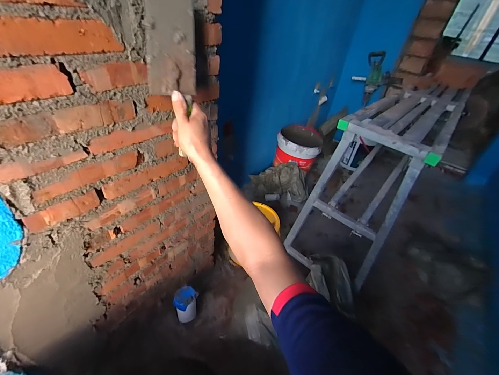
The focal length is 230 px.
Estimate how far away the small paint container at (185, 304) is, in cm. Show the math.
Endpoints: (186, 285), (183, 323)
Real size: about 14.8 cm
Size in the image = sqrt((186 - 183)^2 + (323 - 285)^2) = 38 px
Depth = focal length * real size / size in the image = 230 * 14.8 / 38 = 89.6 cm
